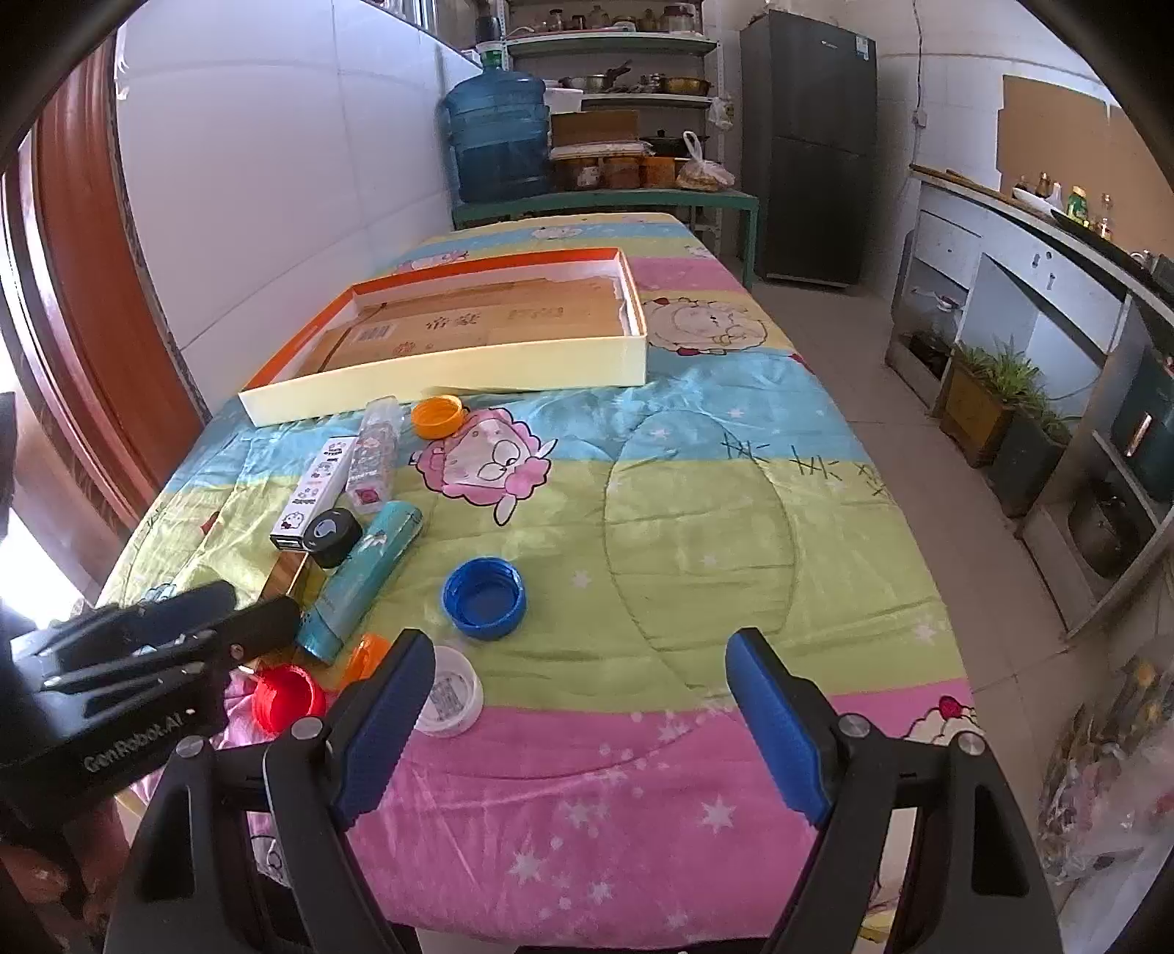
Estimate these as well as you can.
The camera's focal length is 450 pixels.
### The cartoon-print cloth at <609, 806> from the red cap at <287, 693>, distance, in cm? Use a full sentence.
The red cap at <287, 693> lies at a distance from the cartoon-print cloth at <609, 806> of about 12.7 centimetres.

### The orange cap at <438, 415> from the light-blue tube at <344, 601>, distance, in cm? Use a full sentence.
The light-blue tube at <344, 601> lies at a distance from the orange cap at <438, 415> of about 13.0 centimetres.

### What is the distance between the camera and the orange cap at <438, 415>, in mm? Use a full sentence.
The range from the camera to the orange cap at <438, 415> is 252 millimetres.

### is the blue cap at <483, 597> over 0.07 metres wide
no

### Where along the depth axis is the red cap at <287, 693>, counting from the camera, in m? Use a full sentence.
In this image, the depth of the red cap at <287, 693> is roughly 0.139 metres.

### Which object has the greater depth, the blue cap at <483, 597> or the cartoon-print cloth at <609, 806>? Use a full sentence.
When the blue cap at <483, 597> and the cartoon-print cloth at <609, 806> are compared by camera distance, the farther is the blue cap.

